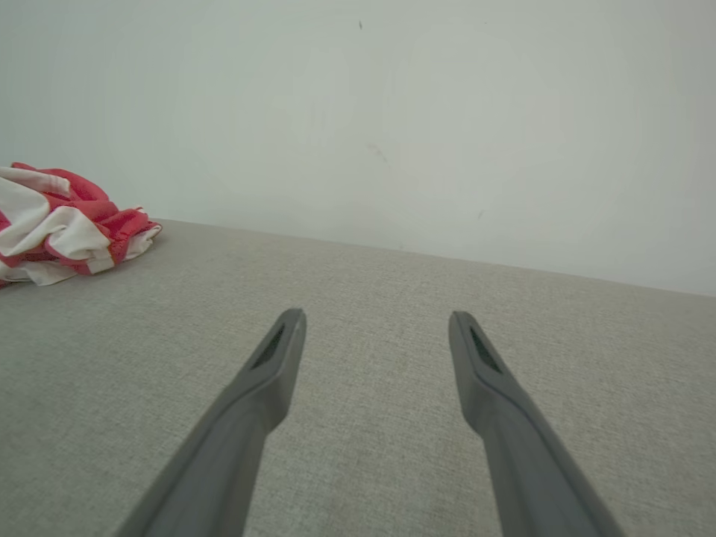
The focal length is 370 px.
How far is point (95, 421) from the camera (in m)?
0.207
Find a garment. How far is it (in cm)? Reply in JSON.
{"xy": [33, 224], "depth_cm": 30.9}
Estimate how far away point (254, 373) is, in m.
0.081
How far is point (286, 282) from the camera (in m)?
0.328
